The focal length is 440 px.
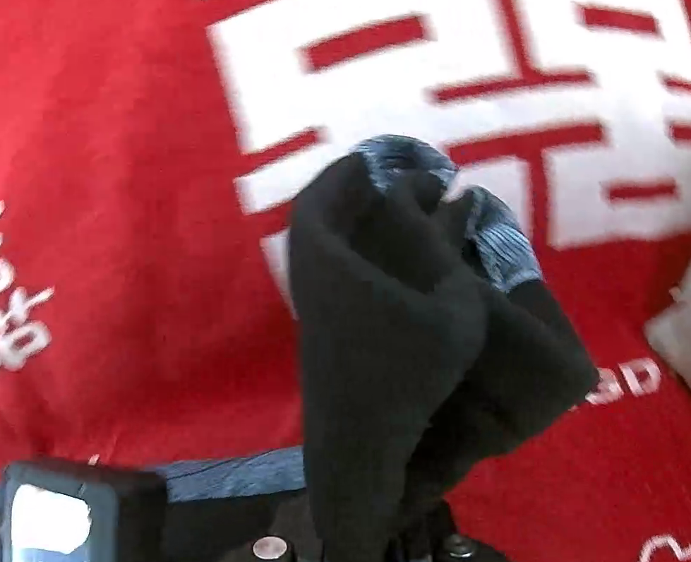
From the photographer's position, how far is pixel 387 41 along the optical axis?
0.784 ft

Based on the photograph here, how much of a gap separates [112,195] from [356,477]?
0.270 metres

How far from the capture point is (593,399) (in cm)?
25.8

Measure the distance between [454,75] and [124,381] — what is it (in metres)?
0.341

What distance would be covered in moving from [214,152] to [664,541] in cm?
35.9

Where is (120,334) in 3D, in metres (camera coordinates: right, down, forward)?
(-0.175, 0.035, 0.305)

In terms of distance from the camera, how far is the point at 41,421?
36.0 centimetres

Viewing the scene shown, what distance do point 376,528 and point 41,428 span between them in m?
0.459

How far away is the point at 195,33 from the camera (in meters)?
0.236

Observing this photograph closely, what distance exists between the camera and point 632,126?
251mm

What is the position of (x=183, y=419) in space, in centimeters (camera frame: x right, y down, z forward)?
(-14.4, 11.7, 34.9)

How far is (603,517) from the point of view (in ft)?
0.626

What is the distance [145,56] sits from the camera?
23.9cm

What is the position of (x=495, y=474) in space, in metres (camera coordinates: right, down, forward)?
(0.093, 0.116, 0.237)

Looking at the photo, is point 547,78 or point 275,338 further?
point 275,338

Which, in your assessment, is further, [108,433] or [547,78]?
[108,433]

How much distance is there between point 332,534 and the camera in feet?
0.242

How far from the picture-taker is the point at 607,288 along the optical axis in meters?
0.295

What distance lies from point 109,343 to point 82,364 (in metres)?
0.043

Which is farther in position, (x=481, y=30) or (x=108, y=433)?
(x=108, y=433)

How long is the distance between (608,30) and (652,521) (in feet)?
1.064
